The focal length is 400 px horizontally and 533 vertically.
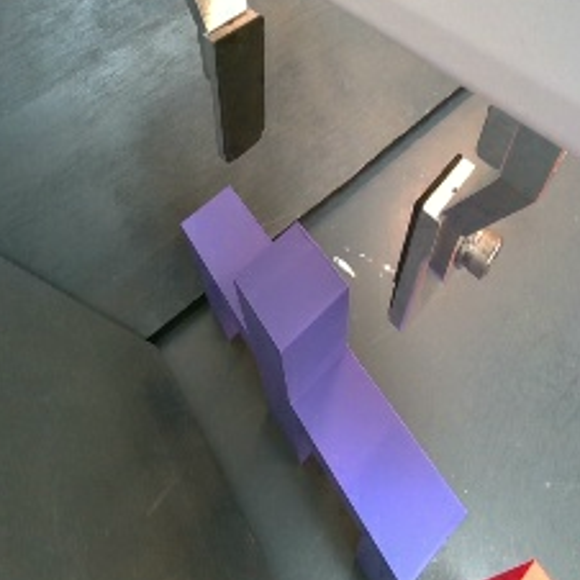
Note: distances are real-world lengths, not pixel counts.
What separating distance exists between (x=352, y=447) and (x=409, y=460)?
2.1 cm

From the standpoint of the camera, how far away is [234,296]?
183mm

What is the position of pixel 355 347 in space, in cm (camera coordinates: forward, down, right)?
(24.2, 2.6, 3.9)

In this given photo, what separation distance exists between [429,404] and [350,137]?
0.487 ft

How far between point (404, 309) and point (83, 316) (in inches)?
6.90

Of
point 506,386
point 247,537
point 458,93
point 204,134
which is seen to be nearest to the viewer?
point 247,537

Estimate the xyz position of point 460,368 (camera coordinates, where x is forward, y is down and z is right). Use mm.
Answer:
(231, 34, 99)

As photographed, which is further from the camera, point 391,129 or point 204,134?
point 391,129

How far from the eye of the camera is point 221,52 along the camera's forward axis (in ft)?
0.473

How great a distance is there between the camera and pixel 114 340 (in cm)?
22.3

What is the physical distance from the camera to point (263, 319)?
0.138 m

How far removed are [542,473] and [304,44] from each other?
239 mm

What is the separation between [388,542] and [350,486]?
0.019 meters

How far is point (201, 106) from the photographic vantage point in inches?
9.85

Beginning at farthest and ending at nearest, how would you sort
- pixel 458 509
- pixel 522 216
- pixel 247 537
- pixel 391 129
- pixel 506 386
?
1. pixel 391 129
2. pixel 522 216
3. pixel 506 386
4. pixel 247 537
5. pixel 458 509

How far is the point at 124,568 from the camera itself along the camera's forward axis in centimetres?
14.9

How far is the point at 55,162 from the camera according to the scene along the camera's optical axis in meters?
0.224

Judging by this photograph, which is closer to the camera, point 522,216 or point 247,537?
point 247,537

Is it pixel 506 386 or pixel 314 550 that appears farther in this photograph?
pixel 506 386

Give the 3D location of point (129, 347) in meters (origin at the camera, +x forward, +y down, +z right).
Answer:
(0.226, 0.025, -0.091)

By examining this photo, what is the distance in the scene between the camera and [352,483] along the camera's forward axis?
0.145m

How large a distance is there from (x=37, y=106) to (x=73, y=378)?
11.8cm

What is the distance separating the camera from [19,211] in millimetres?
219
